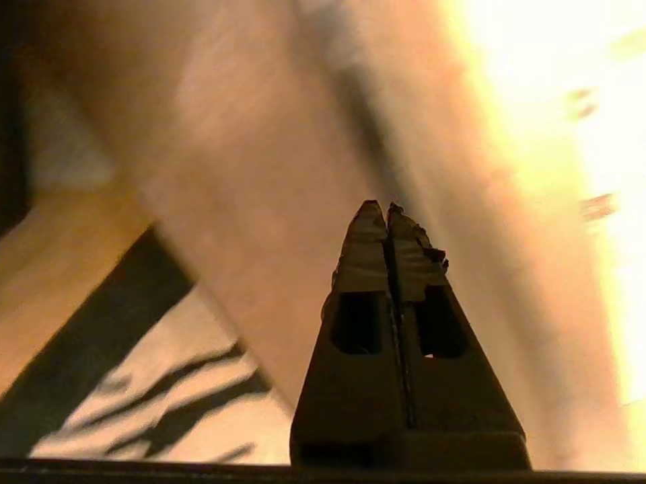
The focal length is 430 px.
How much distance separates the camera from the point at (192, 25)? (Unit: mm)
442
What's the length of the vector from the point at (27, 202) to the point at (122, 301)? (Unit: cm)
15
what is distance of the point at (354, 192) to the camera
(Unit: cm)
52
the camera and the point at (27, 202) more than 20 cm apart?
yes
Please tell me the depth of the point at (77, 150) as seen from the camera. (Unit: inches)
19
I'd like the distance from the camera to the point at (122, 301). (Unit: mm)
553
